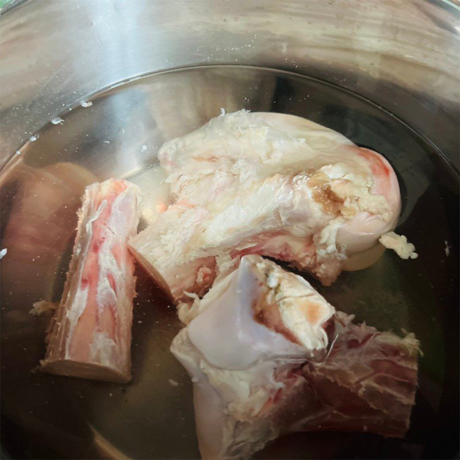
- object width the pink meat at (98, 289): 41mm.
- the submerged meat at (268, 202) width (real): 89mm.
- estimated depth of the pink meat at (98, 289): 405mm.
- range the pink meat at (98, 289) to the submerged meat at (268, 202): 115mm.
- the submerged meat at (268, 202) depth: 407mm.
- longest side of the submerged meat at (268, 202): 169mm.
